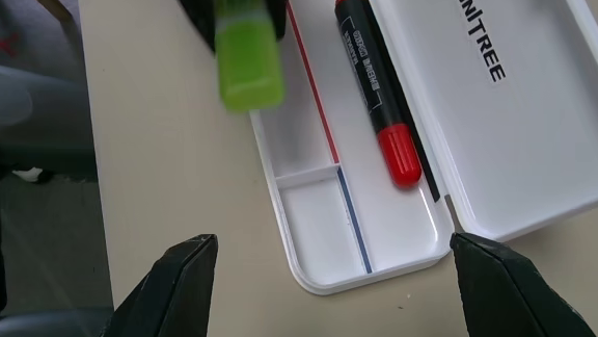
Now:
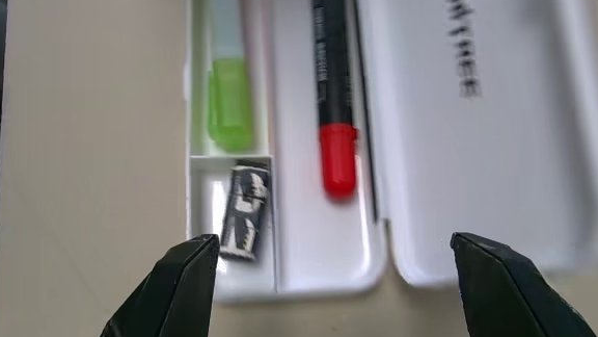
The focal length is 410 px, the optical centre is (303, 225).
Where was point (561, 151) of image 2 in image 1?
[585, 106]
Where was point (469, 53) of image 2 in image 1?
[488, 45]
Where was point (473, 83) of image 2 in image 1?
[498, 69]
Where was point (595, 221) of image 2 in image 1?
out of view
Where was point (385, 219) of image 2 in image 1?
[446, 196]
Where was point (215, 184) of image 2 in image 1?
[298, 197]
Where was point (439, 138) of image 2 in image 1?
[478, 119]
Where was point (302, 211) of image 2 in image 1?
[374, 204]
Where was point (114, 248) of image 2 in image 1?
[228, 264]
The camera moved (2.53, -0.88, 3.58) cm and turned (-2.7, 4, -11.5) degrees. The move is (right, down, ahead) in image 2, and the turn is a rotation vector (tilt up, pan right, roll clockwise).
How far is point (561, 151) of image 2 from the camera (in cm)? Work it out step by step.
Same point in image 1: (585, 106)
Lens distortion: small
Corrected for the turn = (585, 106) rotated by (2.7, -4, 11.5) degrees = (567, 145)
Parallax in x = 567 − 561 = 6 px, too small to triangulate
Estimated depth ≈ 12.3 cm
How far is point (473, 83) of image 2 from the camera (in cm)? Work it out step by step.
Same point in image 1: (498, 69)
Lens distortion: small
Corrected for the turn = (498, 69) rotated by (2.7, -4, 11.5) degrees = (495, 91)
Parallax in x = 495 − 473 = 22 px
Pixels from centre = 495 − 303 = 192 px
Depth = (focal length × move right − pixels from centre × move ahead) ÷ parallax = (410 × 2.53 − 192 × 3.58) ÷ 22 = (1037.3 − 687.36) ÷ 22 = 349.94 ÷ 22 = 15.9 cm
